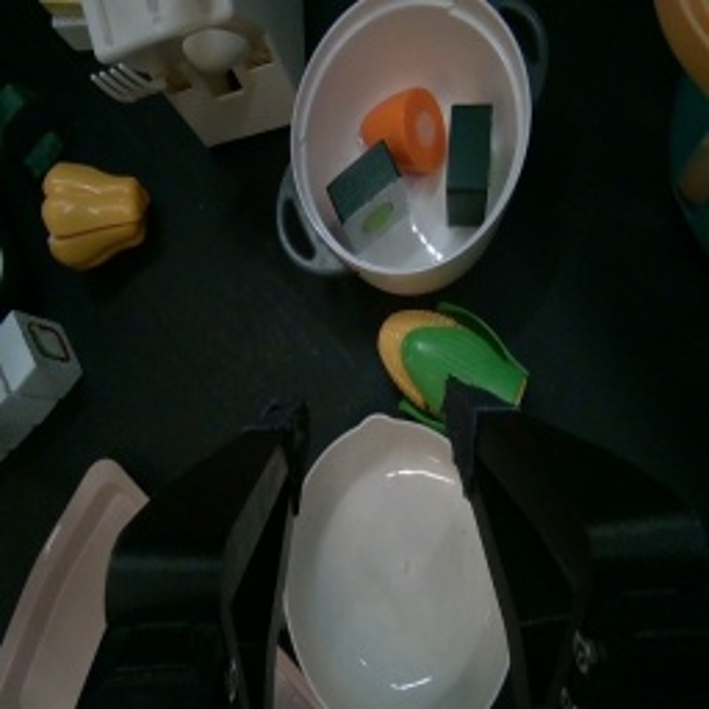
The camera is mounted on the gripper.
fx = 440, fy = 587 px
1. From the viewpoint of this shot, is the empty white oval dish under 60 cm away? Write 1 for yes and 0 for no.
1
2. Point to the white two-handled pot, then give the depth in cm.
(x=419, y=145), 24.1 cm
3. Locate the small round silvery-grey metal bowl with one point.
small round silvery-grey metal bowl not found
